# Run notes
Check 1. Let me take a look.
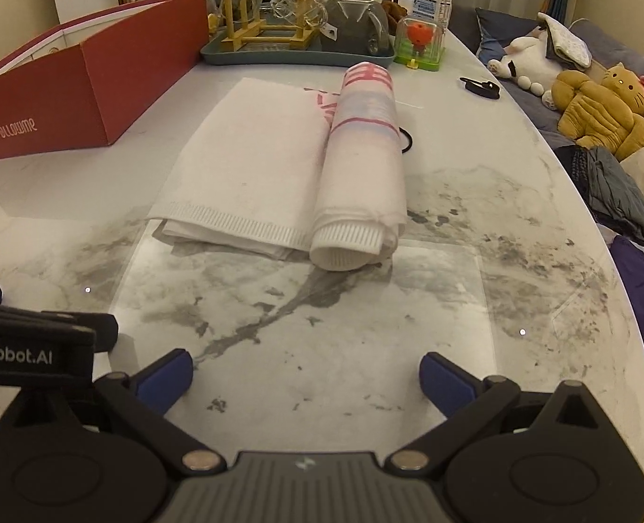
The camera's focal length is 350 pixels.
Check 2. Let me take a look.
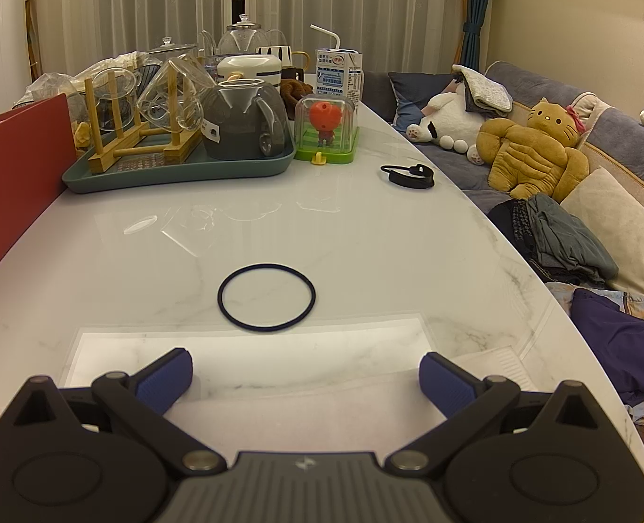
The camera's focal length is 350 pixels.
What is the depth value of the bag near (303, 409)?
13.7 cm

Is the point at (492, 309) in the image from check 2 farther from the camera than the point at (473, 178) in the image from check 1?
No

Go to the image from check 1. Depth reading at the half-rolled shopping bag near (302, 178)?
23.0 cm

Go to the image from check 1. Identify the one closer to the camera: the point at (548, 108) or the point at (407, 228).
The point at (407, 228)

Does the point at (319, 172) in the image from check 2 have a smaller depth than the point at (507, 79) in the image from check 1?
Yes

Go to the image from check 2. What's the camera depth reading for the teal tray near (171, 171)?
30.0 cm

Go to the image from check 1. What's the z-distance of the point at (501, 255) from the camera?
19.7 cm

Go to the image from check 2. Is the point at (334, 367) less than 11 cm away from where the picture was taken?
No

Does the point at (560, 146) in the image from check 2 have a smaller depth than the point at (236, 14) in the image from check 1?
No

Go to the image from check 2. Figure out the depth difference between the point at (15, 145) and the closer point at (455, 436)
14.8 cm

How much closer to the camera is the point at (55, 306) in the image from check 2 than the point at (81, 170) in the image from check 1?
7.1 cm

